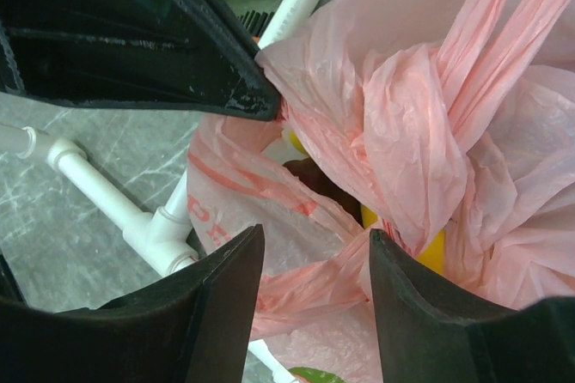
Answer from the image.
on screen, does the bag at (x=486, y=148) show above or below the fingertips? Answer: Above.
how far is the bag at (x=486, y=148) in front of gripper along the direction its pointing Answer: Roughly 2.9 centimetres.
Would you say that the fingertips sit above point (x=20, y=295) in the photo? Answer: Yes.
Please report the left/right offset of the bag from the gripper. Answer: Right: 7.0 centimetres.
